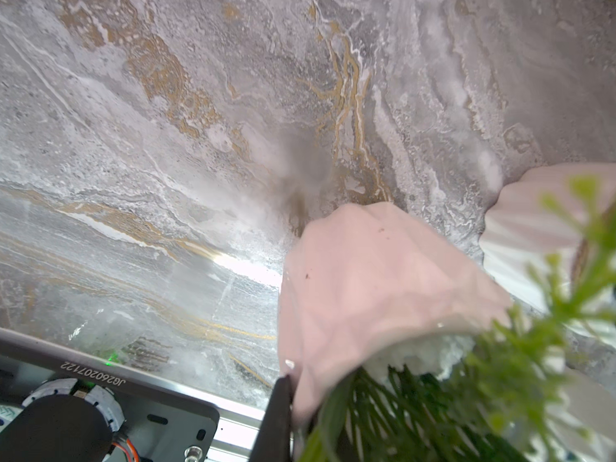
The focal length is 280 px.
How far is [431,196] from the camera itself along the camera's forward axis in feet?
0.637

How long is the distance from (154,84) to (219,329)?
6.20 inches

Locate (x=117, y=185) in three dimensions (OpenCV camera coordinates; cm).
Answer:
(-12.2, -2.7, 17.5)

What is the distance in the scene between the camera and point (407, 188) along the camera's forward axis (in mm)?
192

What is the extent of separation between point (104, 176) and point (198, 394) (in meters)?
0.164

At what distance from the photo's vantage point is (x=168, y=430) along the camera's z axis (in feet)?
0.687

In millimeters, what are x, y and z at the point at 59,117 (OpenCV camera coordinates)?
(-149, -64, 163)

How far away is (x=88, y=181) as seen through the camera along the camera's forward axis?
0.172 metres

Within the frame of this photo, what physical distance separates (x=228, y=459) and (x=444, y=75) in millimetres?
319

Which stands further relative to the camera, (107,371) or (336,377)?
(107,371)

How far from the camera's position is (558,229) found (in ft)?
0.530

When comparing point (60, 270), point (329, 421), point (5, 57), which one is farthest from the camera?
point (60, 270)

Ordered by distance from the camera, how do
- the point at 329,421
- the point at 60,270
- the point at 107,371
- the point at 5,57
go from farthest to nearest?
the point at 107,371
the point at 60,270
the point at 5,57
the point at 329,421

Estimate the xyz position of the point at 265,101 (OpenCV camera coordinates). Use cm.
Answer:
(-2.6, -7.5, 17.1)

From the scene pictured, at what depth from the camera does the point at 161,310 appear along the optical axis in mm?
197

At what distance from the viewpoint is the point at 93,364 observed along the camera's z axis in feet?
0.665

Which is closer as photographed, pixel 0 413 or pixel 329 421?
pixel 329 421

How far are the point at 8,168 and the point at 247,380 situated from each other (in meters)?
0.206

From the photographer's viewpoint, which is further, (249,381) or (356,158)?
(249,381)

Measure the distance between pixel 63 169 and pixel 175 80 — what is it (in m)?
0.088

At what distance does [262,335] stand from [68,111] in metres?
0.184

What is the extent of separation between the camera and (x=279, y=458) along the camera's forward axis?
0.202 ft

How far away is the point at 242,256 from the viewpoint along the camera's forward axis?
0.633 feet
